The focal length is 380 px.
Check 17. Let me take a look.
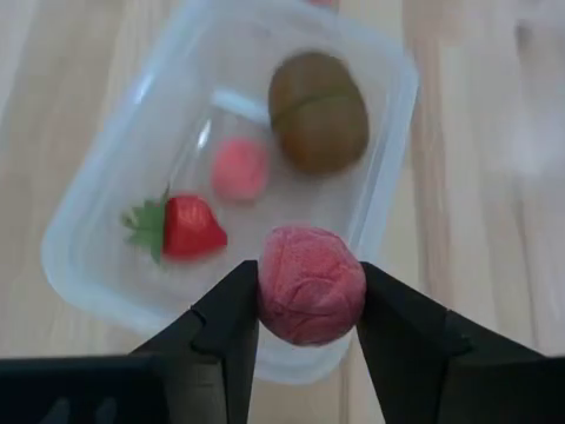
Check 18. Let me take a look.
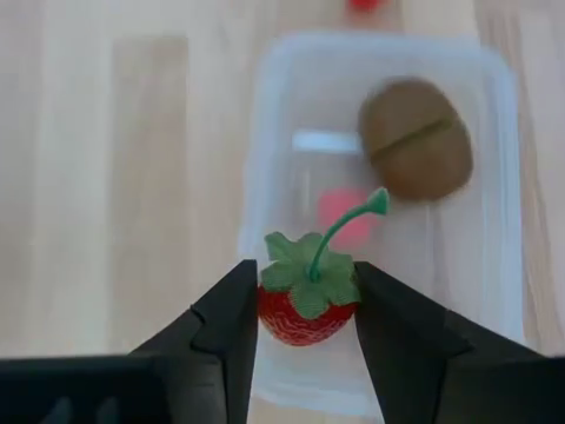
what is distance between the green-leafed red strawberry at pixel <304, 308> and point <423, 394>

About 3.3 cm.

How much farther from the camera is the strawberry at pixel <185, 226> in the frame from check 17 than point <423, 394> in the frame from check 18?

10.8 cm.

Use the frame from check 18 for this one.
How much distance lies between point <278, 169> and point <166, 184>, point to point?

About 6.8 cm.

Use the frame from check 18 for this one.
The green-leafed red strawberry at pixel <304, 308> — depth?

About 9.1 cm.

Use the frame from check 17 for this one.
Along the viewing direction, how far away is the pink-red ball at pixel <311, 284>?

About 8.2 cm.

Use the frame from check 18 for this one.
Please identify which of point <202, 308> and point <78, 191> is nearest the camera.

Point <202, 308>.

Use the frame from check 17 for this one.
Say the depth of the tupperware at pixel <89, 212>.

About 19.5 cm.

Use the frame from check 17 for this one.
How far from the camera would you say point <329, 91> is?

About 19.3 cm.

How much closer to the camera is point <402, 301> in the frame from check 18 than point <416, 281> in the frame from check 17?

13.6 cm.

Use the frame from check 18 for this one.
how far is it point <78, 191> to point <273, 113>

About 12.8 cm.

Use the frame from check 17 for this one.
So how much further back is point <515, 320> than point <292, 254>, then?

About 13.2 cm.

